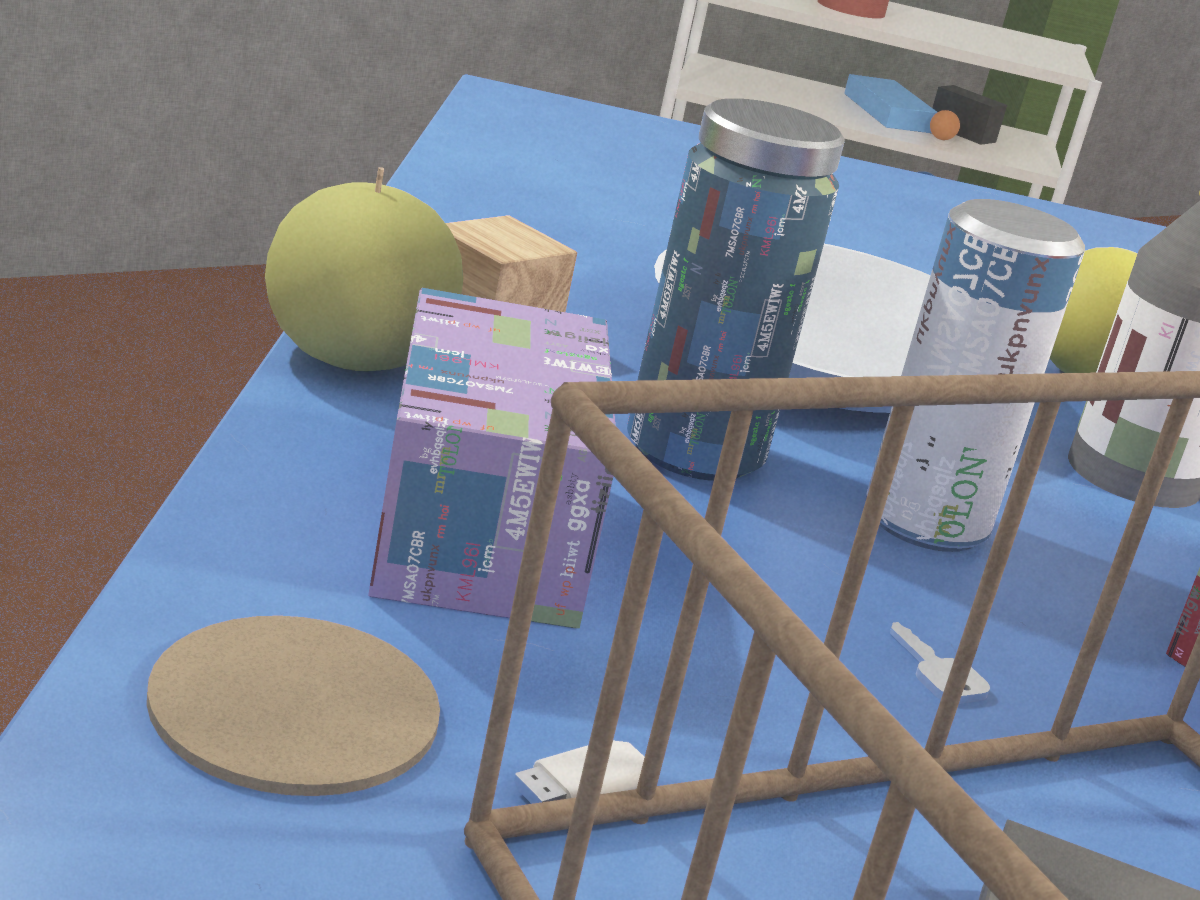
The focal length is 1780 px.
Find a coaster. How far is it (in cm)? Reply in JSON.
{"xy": [292, 705], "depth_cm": 53.0}
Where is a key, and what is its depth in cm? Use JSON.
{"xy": [938, 668], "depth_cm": 62.6}
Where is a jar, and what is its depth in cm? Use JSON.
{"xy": [737, 272], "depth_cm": 68.8}
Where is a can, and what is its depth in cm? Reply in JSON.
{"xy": [978, 330], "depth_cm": 67.3}
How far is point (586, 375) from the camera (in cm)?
63.2
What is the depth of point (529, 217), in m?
0.990
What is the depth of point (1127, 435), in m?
0.792
